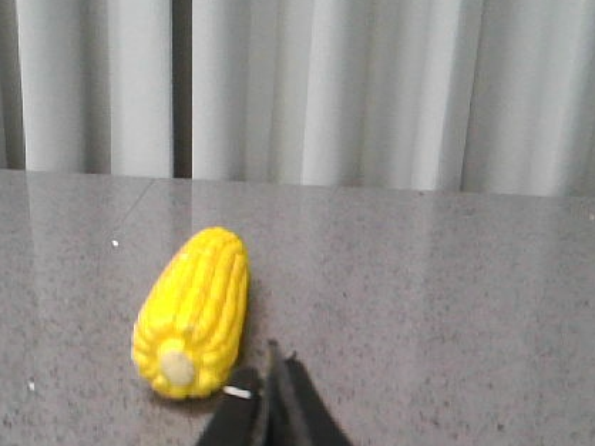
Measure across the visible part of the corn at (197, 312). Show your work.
Real size ≈ 5.1 cm
Opposite edges: (144, 303), (242, 321)
Size in the image = sqrt((242 - 144)^2 + (321 - 303)^2) = 100 px
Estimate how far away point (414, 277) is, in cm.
49.2
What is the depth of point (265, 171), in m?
0.737
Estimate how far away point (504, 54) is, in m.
0.689
